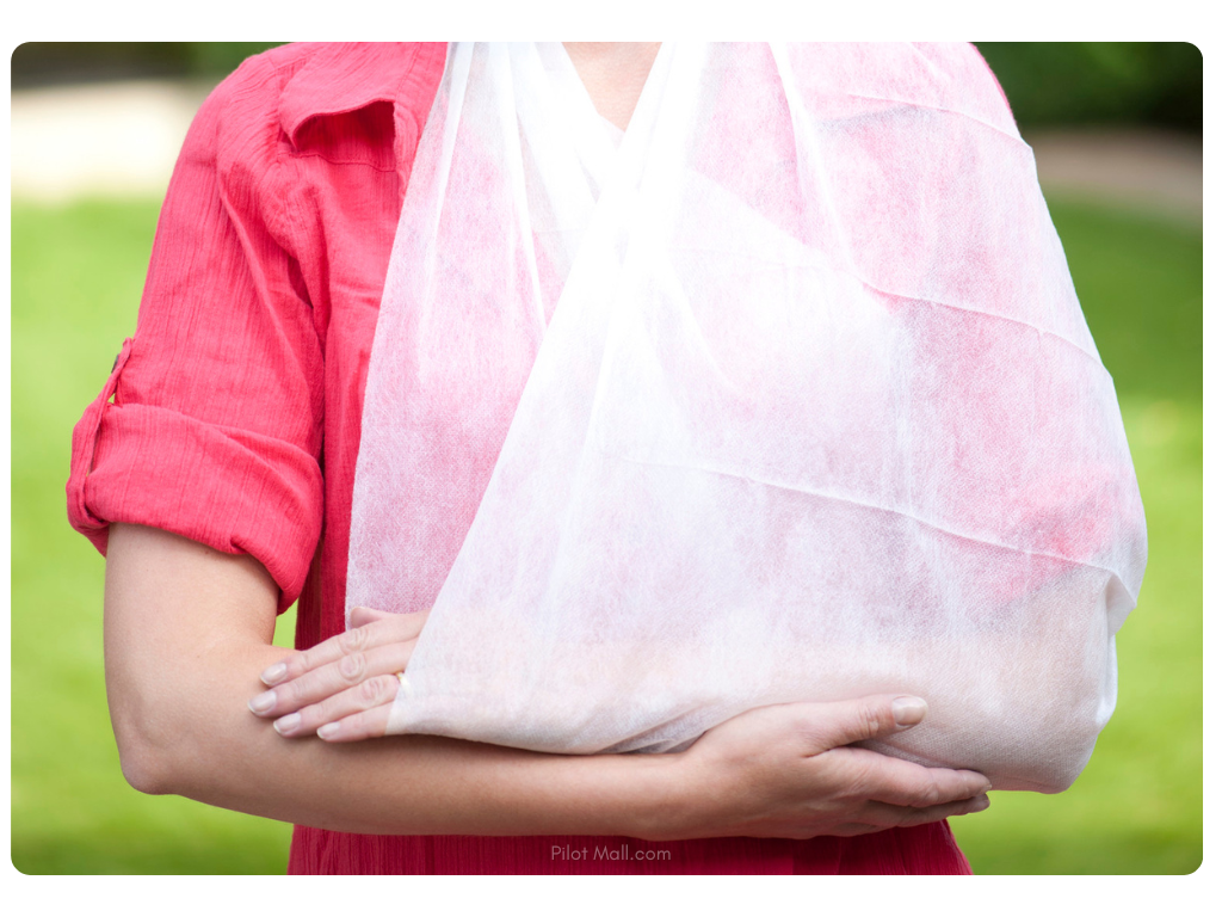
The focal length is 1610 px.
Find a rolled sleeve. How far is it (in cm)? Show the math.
Location: (214, 362)
Endpoints: (204, 543), (248, 63)
Apparent size = sqrt((248 - 204)^2 + (543 - 63)^2) = 482 px
Actual size: about 23.6 cm
Depth = focal length * actual size / apparent size = 1610 * 23.6 / 482 = 78.8 cm
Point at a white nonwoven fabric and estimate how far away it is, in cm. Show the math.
Location: (745, 416)
Endpoints: (390, 269), (1141, 574)
Apparent size = sqrt((1141 - 390)^2 + (574 - 269)^2) = 811 px
Actual size: about 40.1 cm
Depth = focal length * actual size / apparent size = 1610 * 40.1 / 811 = 79.6 cm
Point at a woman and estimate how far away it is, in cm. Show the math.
Location: (282, 535)
Endpoints: (156, 241), (633, 865)
Apparent size = sqrt((633 - 156)^2 + (865 - 241)^2) = 785 px
Actual size: about 38.1 cm
Depth = focal length * actual size / apparent size = 1610 * 38.1 / 785 = 78.1 cm
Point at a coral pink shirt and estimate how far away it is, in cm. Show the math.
Location: (300, 392)
Endpoints: (184, 147), (574, 868)
Apparent size = sqrt((574 - 184)^2 + (868 - 147)^2) = 820 px
Actual size: about 40.7 cm
Depth = focal length * actual size / apparent size = 1610 * 40.7 / 820 = 79.9 cm
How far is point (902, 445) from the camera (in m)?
0.797
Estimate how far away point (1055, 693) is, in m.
0.790
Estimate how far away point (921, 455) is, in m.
0.798
